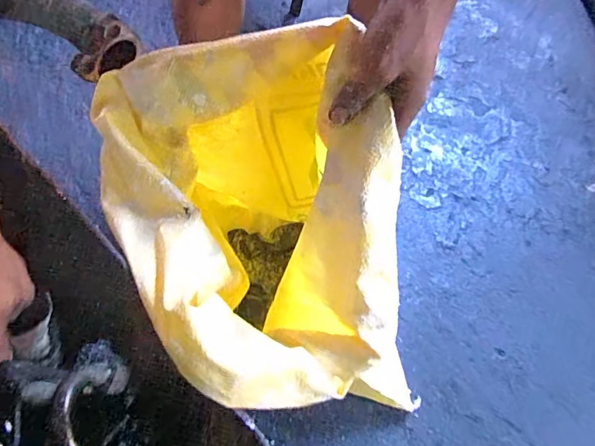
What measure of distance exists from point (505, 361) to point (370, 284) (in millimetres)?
596

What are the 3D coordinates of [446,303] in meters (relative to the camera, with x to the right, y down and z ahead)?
(0.274, 0.148, 0.892)

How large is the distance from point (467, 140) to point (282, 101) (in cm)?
57.9

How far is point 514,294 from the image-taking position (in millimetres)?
908

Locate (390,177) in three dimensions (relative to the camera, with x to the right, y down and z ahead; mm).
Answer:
(74, -37, 380)

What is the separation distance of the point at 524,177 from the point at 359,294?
0.747 metres

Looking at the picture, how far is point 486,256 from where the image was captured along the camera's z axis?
36.24 inches

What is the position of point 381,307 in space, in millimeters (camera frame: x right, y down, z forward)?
(69, 70, 396)

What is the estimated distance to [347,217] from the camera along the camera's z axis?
1.279 ft

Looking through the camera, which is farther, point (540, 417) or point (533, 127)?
point (533, 127)

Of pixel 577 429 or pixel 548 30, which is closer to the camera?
pixel 577 429

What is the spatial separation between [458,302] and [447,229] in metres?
0.144

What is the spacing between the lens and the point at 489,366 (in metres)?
0.859

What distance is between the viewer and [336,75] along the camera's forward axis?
384mm

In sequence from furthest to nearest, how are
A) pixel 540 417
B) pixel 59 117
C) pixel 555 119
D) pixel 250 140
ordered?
pixel 555 119 → pixel 59 117 → pixel 540 417 → pixel 250 140

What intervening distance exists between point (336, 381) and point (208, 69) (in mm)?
308

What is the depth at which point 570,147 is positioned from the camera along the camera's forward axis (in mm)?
1028

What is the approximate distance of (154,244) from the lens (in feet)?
1.415

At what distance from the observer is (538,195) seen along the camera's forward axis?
982 mm

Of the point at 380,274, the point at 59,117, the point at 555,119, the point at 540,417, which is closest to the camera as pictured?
the point at 380,274

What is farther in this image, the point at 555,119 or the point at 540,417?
the point at 555,119

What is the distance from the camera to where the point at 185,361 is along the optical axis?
0.375 metres

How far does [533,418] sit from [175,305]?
72.7cm
